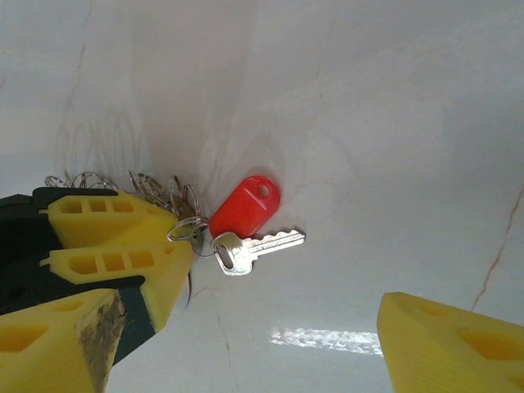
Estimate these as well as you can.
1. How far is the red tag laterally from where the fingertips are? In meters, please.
Right: 0.001 m.
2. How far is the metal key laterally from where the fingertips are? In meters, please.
Left: 0.004 m.
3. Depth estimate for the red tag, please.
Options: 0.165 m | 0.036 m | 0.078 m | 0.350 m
0.165 m
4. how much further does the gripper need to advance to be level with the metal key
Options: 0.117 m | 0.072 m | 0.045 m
0.072 m
